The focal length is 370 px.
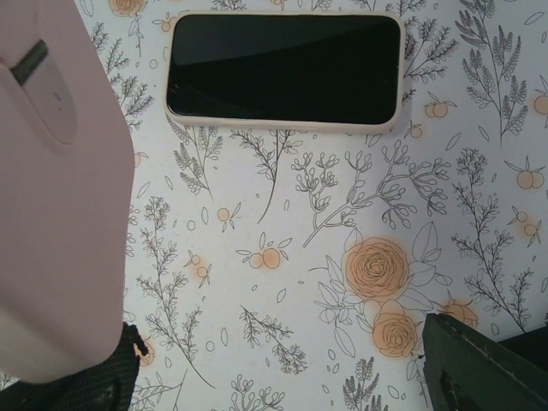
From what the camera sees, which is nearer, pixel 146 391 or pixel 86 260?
pixel 86 260

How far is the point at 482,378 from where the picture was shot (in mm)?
70

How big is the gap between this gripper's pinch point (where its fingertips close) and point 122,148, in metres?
0.066

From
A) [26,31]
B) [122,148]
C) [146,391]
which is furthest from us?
[146,391]

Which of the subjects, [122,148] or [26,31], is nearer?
[26,31]

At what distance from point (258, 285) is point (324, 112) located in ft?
0.381

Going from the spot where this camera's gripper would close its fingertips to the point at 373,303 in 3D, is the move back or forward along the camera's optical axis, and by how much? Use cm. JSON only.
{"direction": "forward", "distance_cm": 12.9}

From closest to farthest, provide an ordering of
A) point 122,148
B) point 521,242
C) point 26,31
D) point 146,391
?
point 26,31
point 122,148
point 521,242
point 146,391

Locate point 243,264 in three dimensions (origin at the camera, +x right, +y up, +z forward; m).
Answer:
(-0.020, -0.038, 0.237)

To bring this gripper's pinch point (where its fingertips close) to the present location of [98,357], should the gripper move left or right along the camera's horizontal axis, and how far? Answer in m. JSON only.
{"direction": "left", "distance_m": 0.034}

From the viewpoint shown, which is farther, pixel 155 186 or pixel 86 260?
pixel 155 186

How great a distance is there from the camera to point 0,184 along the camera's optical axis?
49 millimetres

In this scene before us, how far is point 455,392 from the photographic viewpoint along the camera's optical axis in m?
0.082

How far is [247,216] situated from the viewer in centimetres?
23.9

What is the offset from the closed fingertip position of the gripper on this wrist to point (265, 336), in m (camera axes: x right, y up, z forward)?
(-0.008, -0.048, 0.136)

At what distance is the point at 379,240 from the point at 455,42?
0.134 m

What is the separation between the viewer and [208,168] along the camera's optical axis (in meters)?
0.245

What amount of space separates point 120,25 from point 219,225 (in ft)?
0.531

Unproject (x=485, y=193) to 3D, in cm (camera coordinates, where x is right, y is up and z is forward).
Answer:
(12.8, 0.7, 22.1)

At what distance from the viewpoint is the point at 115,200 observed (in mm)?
84

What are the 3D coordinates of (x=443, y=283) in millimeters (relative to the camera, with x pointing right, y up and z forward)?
(102, -47, 220)

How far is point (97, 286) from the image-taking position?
0.218 ft

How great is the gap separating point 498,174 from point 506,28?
9.2 cm

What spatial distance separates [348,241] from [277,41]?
0.443 ft

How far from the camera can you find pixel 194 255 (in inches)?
9.52

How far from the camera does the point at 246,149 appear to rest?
0.243 metres

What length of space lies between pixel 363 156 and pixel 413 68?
64 millimetres
